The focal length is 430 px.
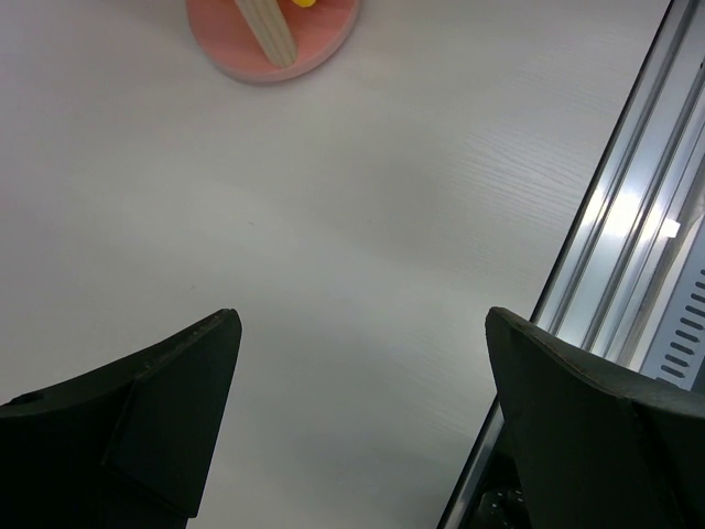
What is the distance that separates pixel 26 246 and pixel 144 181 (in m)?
0.154

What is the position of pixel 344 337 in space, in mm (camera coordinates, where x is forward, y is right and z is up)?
(396, -13, -67)

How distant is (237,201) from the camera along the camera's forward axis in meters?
0.431

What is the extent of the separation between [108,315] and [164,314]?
6.4cm

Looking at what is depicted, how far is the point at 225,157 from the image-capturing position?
0.440 metres

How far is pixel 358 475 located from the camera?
37.8cm

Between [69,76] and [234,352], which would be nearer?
[234,352]

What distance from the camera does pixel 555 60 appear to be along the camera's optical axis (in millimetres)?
397

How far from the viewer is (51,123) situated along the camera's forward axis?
1.581ft

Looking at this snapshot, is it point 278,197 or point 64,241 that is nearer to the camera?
point 278,197

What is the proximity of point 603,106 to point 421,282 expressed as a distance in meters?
0.229

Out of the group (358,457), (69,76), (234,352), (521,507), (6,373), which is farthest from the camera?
(69,76)

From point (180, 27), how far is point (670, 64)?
1.610 ft

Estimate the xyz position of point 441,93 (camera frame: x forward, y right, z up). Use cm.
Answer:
(41.1, 8.0, 16.5)

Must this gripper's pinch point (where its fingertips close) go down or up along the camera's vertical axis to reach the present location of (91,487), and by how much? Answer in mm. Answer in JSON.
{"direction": "down", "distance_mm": 18}

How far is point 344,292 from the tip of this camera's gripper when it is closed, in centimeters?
25.3

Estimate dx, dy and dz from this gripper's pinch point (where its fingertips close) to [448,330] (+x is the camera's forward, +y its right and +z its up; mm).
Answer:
(232, 79, -38)

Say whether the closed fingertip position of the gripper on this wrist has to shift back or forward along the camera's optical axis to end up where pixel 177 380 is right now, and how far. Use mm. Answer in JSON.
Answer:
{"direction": "back", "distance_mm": 48}

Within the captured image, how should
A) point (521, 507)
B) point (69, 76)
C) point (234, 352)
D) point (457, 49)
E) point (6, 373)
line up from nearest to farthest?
point (234, 352), point (521, 507), point (457, 49), point (6, 373), point (69, 76)

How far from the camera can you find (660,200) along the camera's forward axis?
36.5cm

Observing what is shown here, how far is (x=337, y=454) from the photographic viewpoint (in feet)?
1.256

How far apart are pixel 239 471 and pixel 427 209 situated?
29.8cm

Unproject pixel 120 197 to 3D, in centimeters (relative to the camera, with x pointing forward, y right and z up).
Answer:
(45.4, -25.3, 7.2)

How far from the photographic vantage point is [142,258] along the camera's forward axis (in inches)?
17.33

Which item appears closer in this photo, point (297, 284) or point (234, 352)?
point (234, 352)

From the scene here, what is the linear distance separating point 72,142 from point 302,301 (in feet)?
1.058

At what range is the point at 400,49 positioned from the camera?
1.390ft
